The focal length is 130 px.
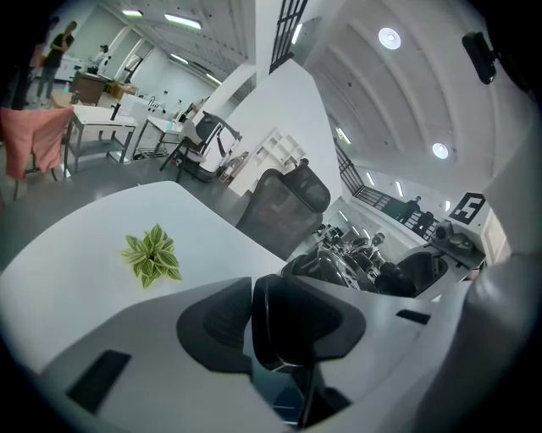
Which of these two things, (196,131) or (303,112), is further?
(303,112)

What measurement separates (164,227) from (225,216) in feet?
5.956

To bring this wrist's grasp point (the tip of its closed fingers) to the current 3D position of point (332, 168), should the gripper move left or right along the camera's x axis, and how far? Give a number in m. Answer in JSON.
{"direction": "right", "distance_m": 1.906}

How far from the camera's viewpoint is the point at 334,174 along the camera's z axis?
3643mm

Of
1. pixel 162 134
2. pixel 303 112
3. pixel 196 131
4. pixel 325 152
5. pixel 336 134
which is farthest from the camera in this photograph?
pixel 336 134

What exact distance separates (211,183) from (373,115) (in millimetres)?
6520

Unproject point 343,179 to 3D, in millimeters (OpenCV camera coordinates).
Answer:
(3297, -1459, 5160)

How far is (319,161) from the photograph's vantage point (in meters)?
3.408

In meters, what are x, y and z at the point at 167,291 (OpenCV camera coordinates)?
(-0.179, 0.139, 0.167)

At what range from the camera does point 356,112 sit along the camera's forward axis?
4.155 metres

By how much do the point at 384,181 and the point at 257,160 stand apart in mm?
6180

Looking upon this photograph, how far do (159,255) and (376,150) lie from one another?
7.734 m

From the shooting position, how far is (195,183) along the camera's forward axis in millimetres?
2003

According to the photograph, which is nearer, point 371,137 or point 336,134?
point 371,137

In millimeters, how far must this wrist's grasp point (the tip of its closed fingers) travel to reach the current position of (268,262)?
358

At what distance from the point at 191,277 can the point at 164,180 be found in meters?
1.879

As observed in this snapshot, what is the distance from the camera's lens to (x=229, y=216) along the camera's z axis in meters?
2.068

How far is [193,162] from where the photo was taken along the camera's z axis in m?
1.954

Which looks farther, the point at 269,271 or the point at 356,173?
the point at 356,173

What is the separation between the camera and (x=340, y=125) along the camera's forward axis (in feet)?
17.868

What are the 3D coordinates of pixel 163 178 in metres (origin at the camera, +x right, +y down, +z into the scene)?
(-1.480, -0.467, 1.451)

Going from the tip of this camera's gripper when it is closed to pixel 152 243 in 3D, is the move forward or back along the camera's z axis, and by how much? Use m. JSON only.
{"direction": "forward", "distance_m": 0.059}

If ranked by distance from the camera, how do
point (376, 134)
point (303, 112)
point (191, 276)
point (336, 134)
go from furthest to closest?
point (336, 134)
point (376, 134)
point (303, 112)
point (191, 276)

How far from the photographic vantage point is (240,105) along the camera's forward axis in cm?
268.3

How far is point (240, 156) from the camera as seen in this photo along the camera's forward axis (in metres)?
3.118

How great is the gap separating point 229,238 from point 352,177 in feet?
20.925

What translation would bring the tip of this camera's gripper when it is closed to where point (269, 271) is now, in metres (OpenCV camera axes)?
(-0.007, 0.148, 0.303)
